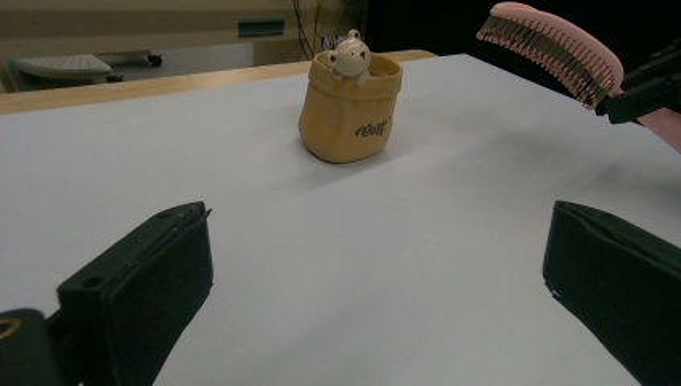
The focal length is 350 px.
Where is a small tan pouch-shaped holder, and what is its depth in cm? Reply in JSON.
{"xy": [346, 116], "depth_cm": 27.8}
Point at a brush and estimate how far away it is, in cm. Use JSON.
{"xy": [521, 28], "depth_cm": 27.6}
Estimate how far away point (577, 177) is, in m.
0.349
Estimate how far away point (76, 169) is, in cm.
25.5
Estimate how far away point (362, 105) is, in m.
0.276
